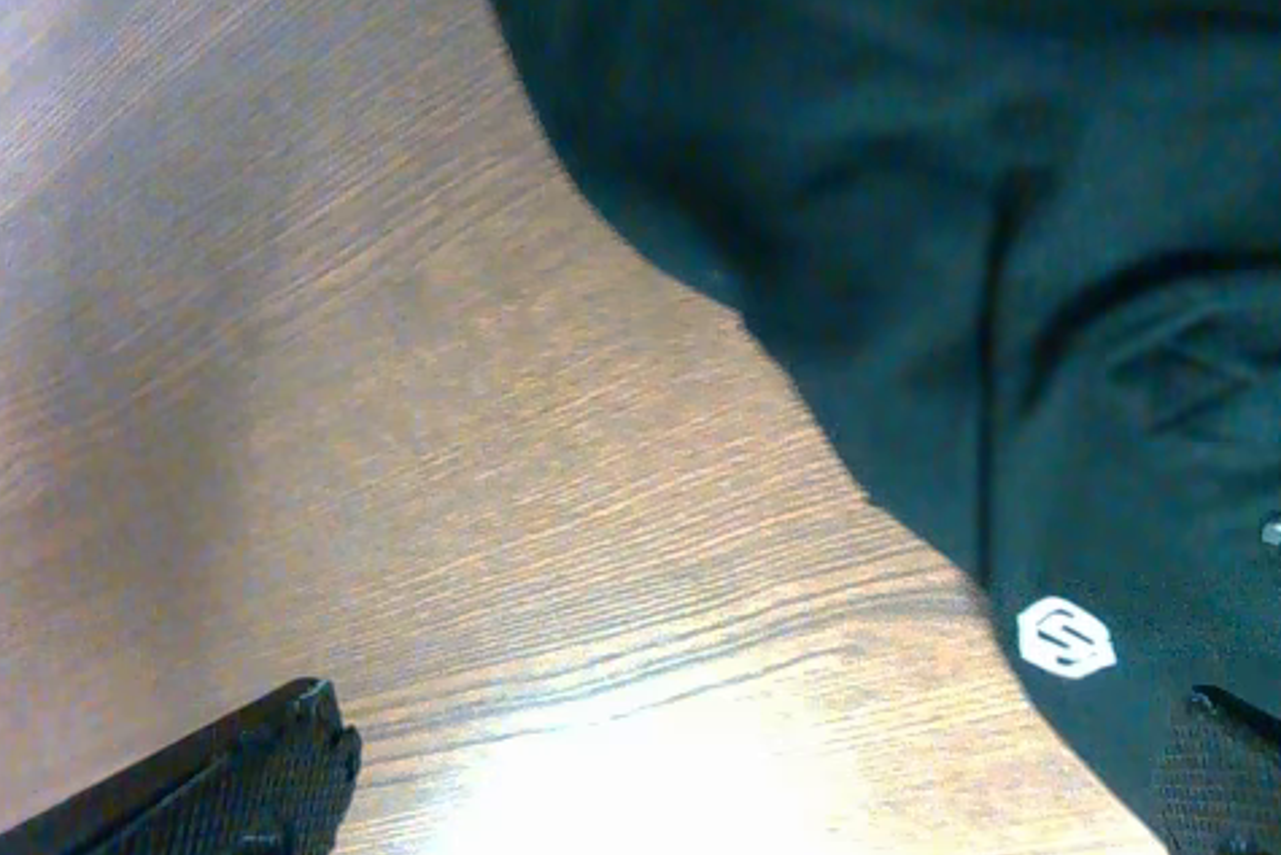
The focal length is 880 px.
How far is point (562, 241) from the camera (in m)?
0.277
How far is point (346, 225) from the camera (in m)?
0.306
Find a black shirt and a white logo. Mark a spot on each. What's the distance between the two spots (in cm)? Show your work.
Black shirt: at (1142, 198), depth ≈ 20.0 cm
White logo: at (1063, 635), depth ≈ 22.3 cm
Offset in the image plane ≈ 10.7 cm
Depth offset = 22.3 − 20.0 = 2.3 cm
Total distance = √(offset in the image plane² + depth offset²) = √(10.7² + 2.3²) = 10.9 cm
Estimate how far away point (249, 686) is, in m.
0.362
